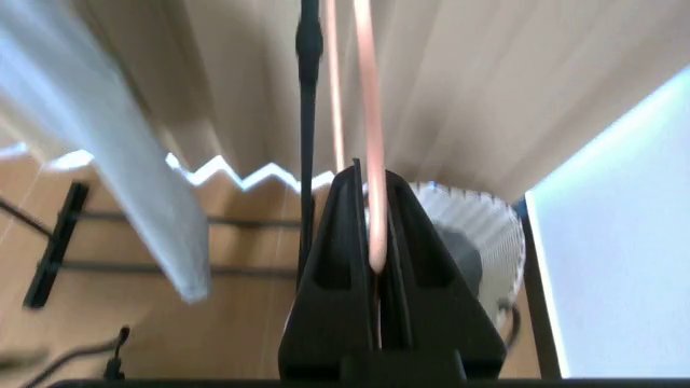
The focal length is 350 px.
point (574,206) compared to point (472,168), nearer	point (574,206)
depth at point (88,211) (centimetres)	101.6
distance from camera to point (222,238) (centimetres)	102.7
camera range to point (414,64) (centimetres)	78.8
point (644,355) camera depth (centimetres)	74.2
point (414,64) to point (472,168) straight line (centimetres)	51.5
